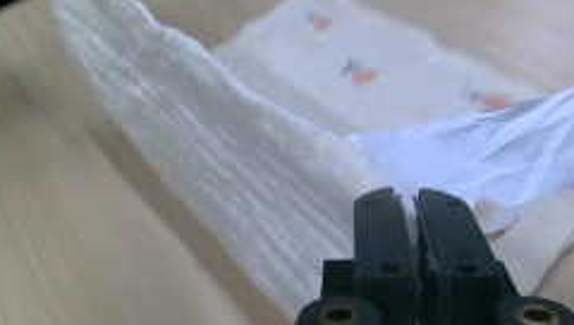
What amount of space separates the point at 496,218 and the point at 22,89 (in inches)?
14.19

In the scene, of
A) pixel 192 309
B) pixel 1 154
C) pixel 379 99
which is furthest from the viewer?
pixel 1 154

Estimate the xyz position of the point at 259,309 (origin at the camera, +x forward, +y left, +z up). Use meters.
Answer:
(0.228, 0.011, -0.065)

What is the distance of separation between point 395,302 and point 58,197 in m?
0.287

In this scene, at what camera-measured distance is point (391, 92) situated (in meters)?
0.309

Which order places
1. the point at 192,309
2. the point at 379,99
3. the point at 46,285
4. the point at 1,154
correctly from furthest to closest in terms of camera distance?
the point at 1,154, the point at 379,99, the point at 46,285, the point at 192,309

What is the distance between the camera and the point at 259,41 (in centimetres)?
38.5

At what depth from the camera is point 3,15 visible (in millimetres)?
530

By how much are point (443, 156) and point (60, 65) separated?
0.315 meters

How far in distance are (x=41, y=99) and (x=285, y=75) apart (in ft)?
0.605

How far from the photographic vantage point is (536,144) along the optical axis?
24.5 cm

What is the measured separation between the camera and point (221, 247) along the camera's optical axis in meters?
0.260

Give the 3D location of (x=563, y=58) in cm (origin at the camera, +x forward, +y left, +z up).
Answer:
(29.0, -16.2, 6.2)

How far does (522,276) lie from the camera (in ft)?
0.667

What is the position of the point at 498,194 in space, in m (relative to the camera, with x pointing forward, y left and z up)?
(0.233, -0.100, -0.015)

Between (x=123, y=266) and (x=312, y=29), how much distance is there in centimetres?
20.8

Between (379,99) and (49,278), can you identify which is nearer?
(49,278)

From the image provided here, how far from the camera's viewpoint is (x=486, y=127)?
26.2 centimetres

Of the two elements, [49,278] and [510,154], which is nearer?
[510,154]

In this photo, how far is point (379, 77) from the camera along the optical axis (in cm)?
32.1

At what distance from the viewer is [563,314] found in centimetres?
6.5

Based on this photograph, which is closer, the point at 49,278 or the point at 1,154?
the point at 49,278
